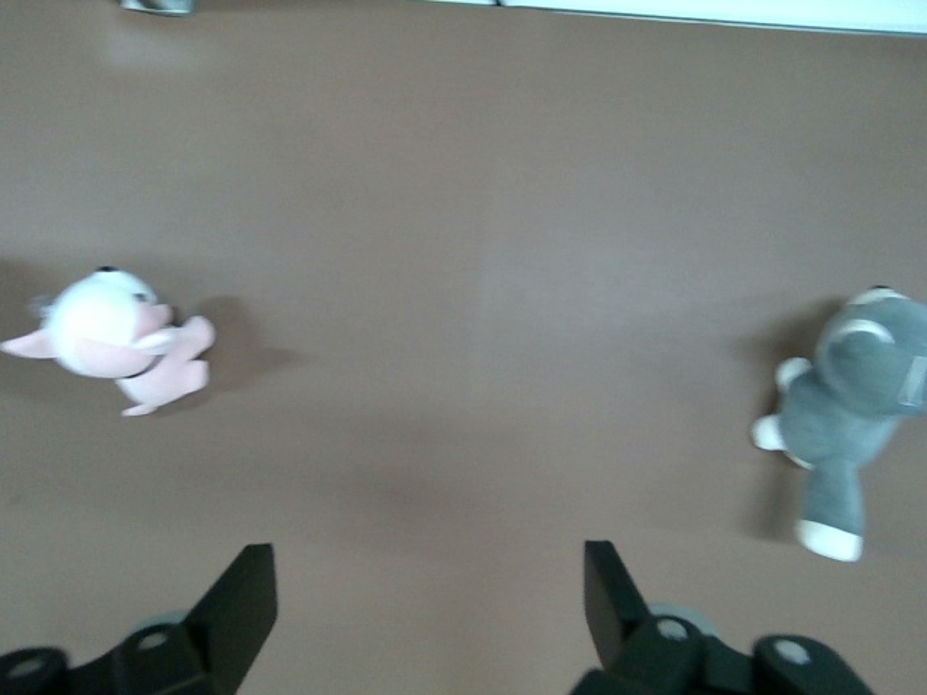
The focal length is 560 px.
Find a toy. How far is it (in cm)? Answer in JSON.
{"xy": [107, 329], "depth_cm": 55.4}
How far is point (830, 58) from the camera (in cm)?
64.3
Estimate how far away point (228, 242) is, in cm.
70.5
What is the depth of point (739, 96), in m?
0.65
